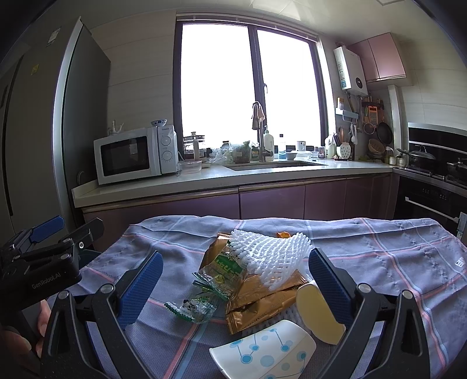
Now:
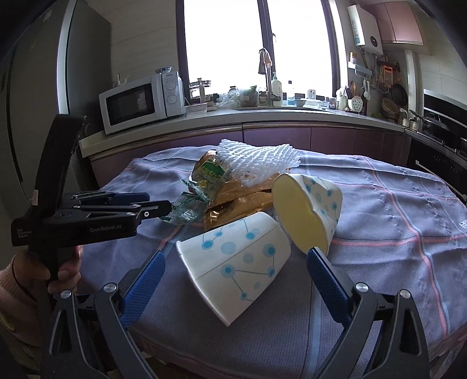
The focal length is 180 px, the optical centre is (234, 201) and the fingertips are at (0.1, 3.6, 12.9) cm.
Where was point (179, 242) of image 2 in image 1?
[213, 351]
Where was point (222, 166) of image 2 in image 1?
[238, 261]
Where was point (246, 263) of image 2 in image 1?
[284, 370]
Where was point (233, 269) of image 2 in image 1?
[274, 377]
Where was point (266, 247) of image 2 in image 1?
[298, 355]
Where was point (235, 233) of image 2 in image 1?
[271, 346]
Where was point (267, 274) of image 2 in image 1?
[299, 372]
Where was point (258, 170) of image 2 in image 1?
[280, 273]
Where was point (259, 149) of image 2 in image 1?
[274, 242]
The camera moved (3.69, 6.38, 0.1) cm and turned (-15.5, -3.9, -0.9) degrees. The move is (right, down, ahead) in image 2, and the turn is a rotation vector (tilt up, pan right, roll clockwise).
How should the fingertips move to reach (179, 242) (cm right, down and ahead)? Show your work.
Same point in image 1: (213, 351)
Lens distortion: large, but it mostly cancels out here
Corrected for the turn = (213, 351) rotated by (15.5, 3.9, 0.9) degrees = (226, 282)
Parallax in x = 226 - 179 = 47 px
Pixels from centre = 226 - 234 = -8 px
Depth = (focal length * move right - pixels from centre * move ahead) / parallax = (180 * 3.69 - (-8) * 0.1) / 47 = (664.2 - (-0.8)) / 47 = 665 / 47 = 14.1 cm
Right of the camera ~ -4.6 cm
Down from the camera ~ 3.4 cm
From the fingertips = (right, down, depth) - fingertips = (-4.6, 3.4, 14.1) - (0.1, 3.6, 12.9) = (-4.7, -0.2, 1.2) cm
Between the fingers? maybe
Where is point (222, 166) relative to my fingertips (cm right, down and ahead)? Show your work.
Same point in image 1: (238, 261)
Lens distortion: too large to triangulate
Depth ~ 23.7 cm
Right of the camera ~ -1.6 cm
Down from the camera ~ -4.8 cm
From the fingertips = (right, down, depth) - fingertips = (-1.6, -4.8, 23.7) - (0.1, 3.6, 12.9) = (-1.7, -8.4, 10.8) cm
Between the fingers? no
